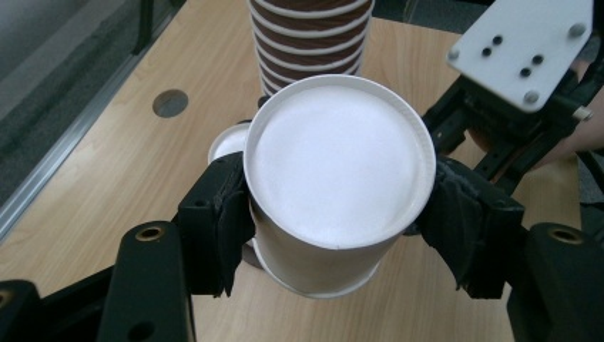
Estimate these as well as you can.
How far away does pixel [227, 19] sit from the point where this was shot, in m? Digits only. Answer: 0.501
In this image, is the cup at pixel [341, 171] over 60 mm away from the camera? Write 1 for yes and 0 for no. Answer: 1
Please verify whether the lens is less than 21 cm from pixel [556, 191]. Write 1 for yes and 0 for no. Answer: 0
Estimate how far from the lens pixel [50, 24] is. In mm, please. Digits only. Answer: 1335
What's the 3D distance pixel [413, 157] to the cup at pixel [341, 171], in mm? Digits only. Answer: 22
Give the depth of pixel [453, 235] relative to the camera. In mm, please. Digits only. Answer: 83
